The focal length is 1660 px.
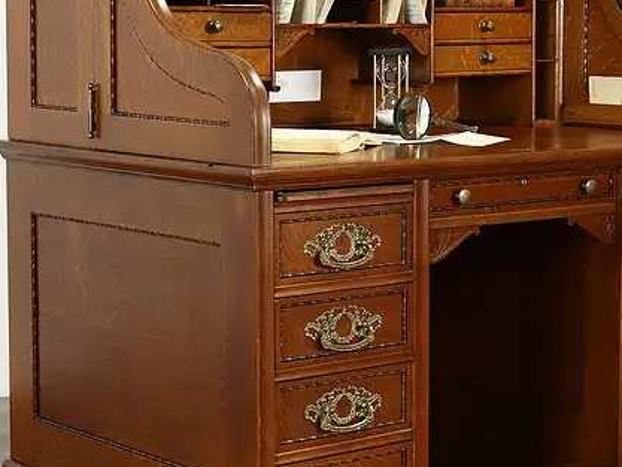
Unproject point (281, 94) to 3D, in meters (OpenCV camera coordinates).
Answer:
(-0.07, -0.33, 4.00)

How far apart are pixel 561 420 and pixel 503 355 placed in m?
0.21

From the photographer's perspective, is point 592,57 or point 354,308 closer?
point 354,308

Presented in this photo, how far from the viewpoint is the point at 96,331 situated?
3360 mm

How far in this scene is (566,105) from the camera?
4022 mm

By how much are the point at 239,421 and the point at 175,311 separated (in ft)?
0.90

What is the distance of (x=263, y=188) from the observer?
2887 mm

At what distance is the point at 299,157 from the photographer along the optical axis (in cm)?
309

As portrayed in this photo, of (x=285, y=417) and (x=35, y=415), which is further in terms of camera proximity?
(x=35, y=415)

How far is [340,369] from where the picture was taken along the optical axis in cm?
304

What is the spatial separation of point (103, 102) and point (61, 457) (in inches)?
30.0

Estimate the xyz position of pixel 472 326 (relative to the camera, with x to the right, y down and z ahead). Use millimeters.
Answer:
(371, 213, 3826)

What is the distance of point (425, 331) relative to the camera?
3.15 meters

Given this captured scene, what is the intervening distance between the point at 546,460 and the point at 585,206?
24.5 inches

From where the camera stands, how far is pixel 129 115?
3.19 meters

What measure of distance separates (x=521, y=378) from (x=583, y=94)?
28.7 inches

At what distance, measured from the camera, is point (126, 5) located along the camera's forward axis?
314cm

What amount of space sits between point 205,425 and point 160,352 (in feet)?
0.62

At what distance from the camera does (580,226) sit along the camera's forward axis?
3401 millimetres

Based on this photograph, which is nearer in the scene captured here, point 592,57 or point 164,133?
point 164,133

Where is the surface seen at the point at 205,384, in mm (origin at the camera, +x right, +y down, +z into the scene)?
(-195, 278, 3078)
